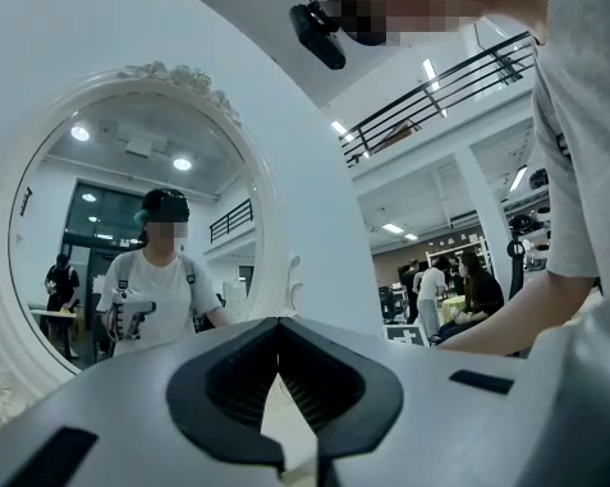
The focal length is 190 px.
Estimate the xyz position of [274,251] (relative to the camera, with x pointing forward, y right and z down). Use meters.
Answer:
(0.414, -0.066, 0.017)

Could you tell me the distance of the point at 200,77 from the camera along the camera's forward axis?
1.002ft

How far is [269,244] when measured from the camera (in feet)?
1.366

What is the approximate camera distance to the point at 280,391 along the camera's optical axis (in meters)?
0.338

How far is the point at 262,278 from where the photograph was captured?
1.259 ft

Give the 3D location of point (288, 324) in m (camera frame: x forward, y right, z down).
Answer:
(0.097, -0.008, 0.042)

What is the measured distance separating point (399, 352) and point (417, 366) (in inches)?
0.40

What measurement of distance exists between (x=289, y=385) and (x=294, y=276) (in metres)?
0.355

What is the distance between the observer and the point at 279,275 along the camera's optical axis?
15.84 inches

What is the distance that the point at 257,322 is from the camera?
3.80 inches

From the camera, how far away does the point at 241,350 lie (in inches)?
2.82

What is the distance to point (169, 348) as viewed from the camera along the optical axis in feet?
0.207

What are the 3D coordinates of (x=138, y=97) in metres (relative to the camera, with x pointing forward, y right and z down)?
(0.240, -0.335, -0.299)

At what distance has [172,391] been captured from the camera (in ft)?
0.139
